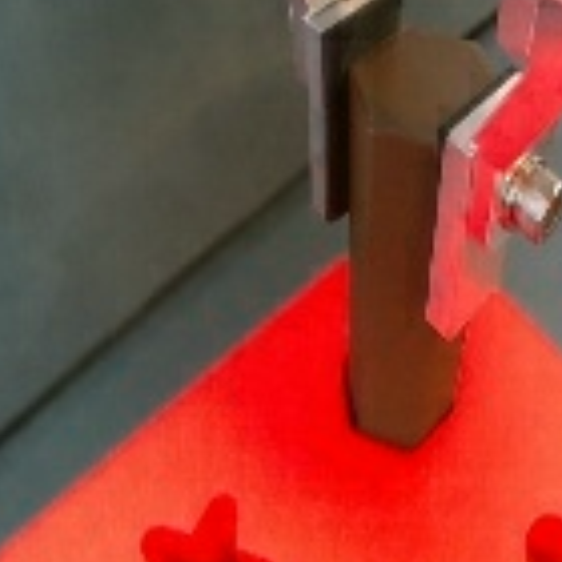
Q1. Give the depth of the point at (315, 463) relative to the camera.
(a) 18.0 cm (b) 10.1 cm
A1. (a)

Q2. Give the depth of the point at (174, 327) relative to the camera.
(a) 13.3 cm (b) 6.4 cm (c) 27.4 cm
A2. (c)

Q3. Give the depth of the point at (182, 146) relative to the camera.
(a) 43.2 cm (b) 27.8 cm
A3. (b)

